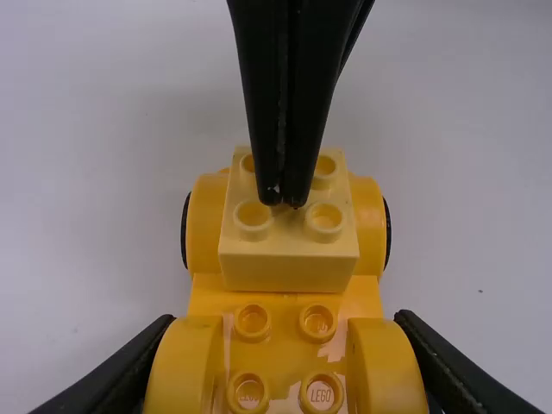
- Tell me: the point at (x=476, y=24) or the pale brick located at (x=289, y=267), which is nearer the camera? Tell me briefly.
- Closer: the pale brick located at (x=289, y=267)
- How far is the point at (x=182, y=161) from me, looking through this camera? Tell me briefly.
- Somewhere near 146mm.
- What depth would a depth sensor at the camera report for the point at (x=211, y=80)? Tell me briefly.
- 183mm or so.
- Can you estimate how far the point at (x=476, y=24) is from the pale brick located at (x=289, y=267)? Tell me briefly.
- 246mm
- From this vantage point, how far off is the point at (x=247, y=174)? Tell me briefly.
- 90mm from the camera.
